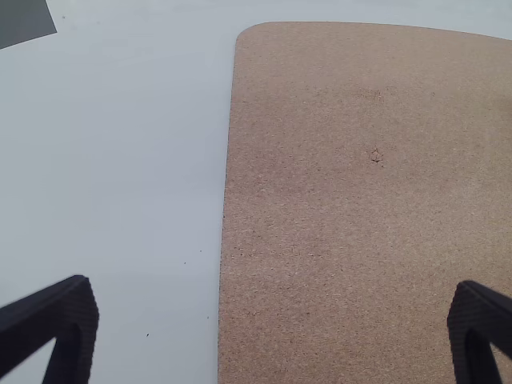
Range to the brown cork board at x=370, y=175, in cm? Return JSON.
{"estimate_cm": 34.3}
